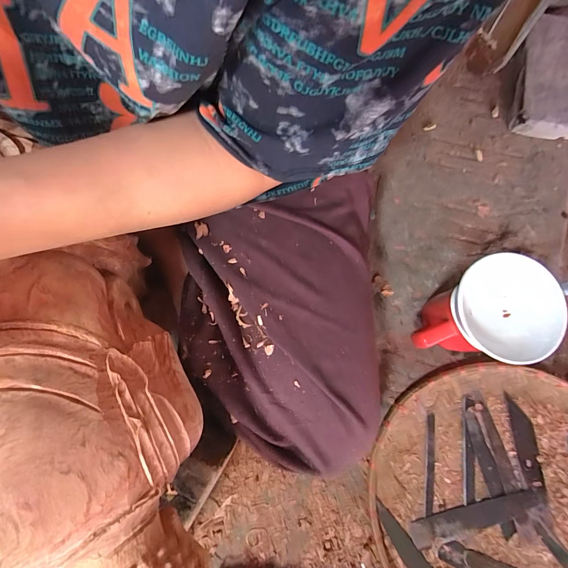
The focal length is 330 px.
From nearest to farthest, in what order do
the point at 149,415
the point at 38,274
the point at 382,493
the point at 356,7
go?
the point at 356,7 → the point at 149,415 → the point at 38,274 → the point at 382,493

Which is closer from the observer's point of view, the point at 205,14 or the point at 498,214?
the point at 205,14

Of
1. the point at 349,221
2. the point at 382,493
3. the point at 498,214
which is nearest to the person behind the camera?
the point at 349,221

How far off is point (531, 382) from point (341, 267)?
0.275 metres

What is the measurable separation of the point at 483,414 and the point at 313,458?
0.231 meters

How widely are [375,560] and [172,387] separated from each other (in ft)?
1.002

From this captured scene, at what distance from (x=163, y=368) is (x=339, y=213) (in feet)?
0.684

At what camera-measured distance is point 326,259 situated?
0.300 m

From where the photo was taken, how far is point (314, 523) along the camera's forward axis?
352 mm

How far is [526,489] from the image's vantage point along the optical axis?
357 millimetres

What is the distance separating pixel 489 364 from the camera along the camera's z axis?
0.374 meters

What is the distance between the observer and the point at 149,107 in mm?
179

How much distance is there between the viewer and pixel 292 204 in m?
0.307

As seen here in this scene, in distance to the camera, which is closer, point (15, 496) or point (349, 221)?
point (15, 496)

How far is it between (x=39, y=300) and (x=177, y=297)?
144 millimetres

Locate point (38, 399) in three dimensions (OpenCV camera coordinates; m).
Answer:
(-0.124, 0.058, 0.163)

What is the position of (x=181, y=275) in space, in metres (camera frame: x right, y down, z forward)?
(-0.106, -0.009, 0.336)

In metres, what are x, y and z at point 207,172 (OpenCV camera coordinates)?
(-0.049, -0.071, 0.207)

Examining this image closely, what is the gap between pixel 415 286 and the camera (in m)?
0.432

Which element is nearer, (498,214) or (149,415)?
(149,415)

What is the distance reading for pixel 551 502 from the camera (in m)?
0.352

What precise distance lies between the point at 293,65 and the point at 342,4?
32 millimetres

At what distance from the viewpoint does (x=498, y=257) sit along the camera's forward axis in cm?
29.8
